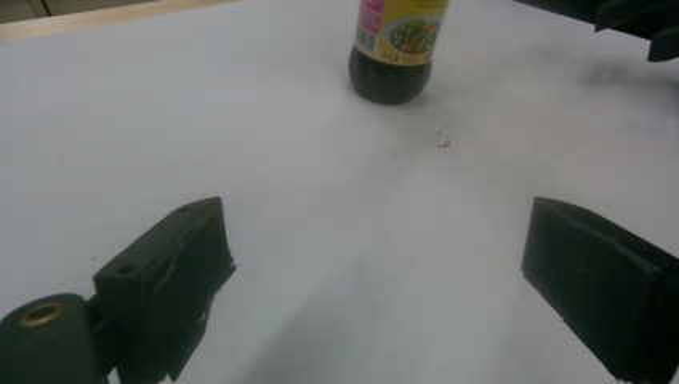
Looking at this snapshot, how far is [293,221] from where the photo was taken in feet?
0.592

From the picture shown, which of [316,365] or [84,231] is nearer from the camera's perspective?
[316,365]

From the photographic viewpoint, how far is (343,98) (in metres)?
0.271

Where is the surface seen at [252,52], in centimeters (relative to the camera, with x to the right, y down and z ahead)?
(-7.7, -12.4, 30.5)

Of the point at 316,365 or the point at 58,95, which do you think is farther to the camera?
the point at 58,95

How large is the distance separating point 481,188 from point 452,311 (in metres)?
0.091

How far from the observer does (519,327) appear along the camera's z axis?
0.505 ft

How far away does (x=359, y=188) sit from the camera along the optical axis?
0.667 feet

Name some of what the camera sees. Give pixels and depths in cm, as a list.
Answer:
- bottle (396, 48): 23.7 cm

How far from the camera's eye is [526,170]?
0.771 ft

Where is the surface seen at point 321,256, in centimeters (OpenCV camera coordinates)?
(-0.9, 3.1, 16.7)

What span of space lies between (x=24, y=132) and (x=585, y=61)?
51.1 cm

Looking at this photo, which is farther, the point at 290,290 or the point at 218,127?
the point at 218,127

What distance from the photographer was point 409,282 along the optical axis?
163 mm

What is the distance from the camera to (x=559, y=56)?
39.0cm

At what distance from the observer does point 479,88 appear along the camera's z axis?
12.22 inches

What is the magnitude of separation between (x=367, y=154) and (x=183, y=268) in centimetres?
16.9

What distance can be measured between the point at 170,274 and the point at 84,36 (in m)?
0.325
